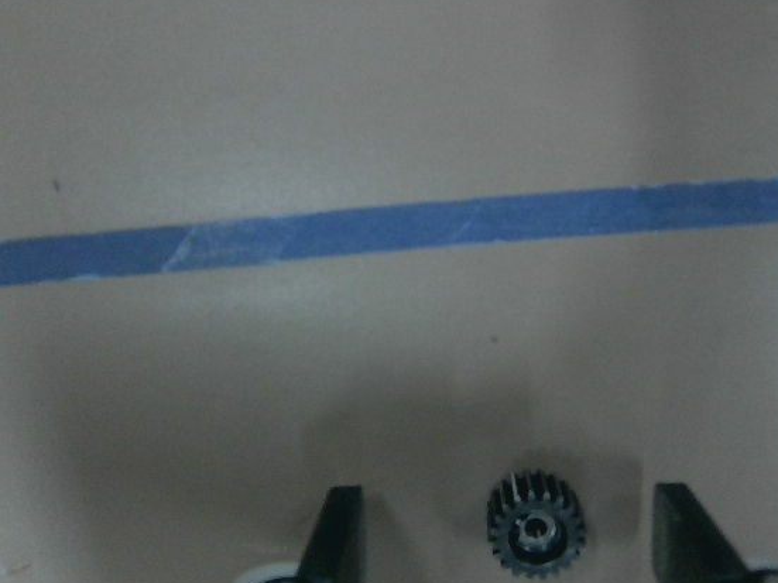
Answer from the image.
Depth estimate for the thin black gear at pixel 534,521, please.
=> 150 mm
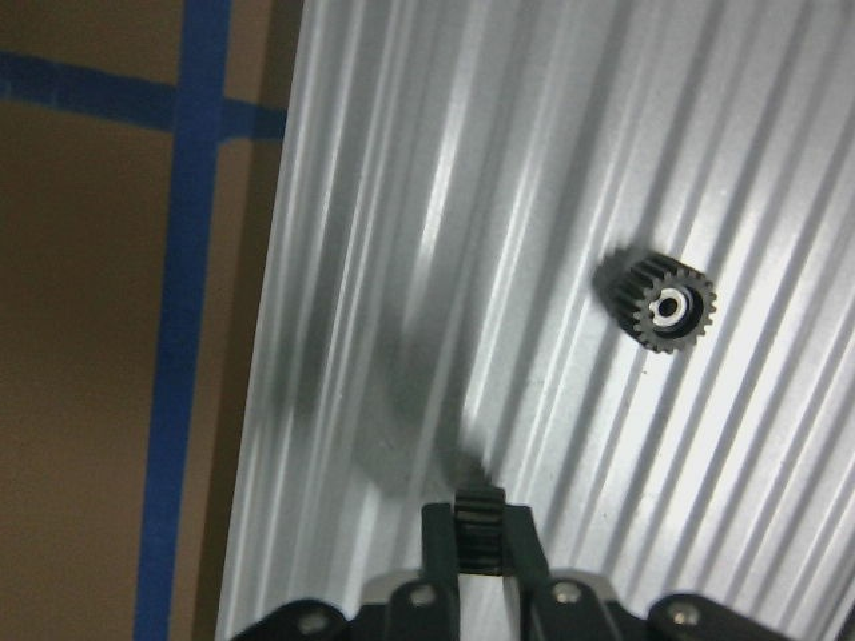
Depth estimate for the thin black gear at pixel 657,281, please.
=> 141 mm
